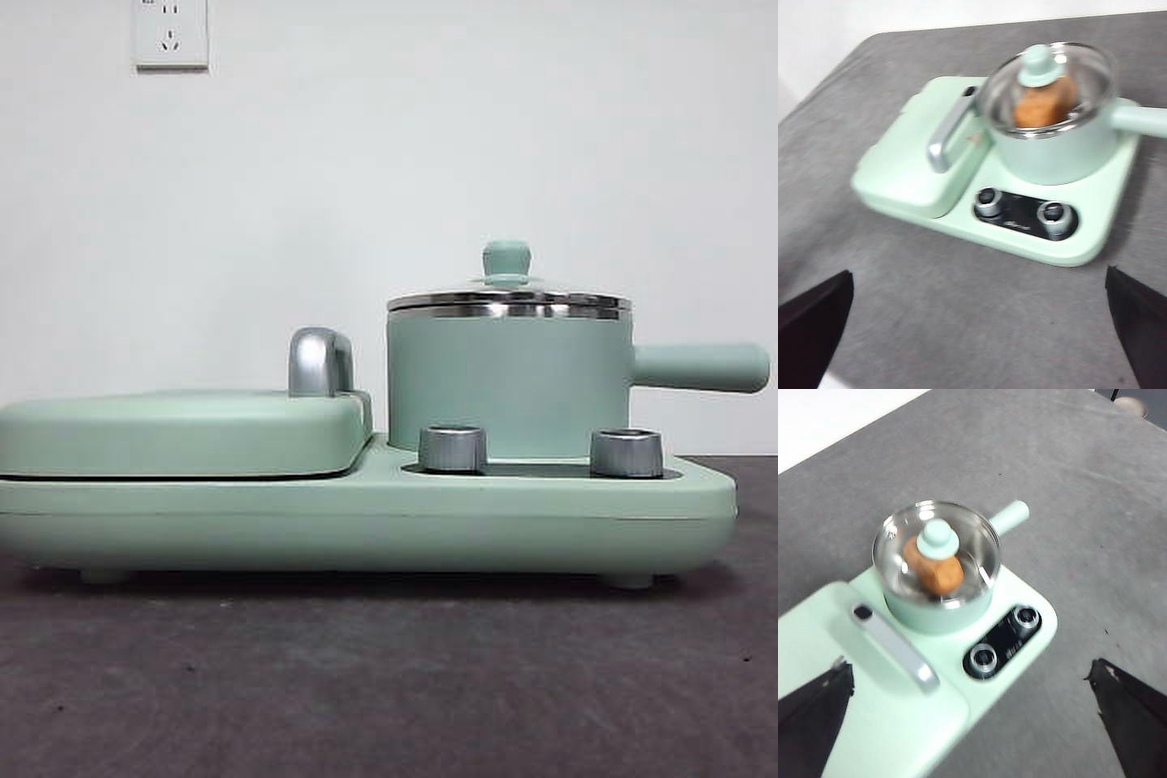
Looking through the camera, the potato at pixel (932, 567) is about 44.2 cm away.
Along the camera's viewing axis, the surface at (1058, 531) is 66.6 cm out.
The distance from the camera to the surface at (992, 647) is 46.5 cm.
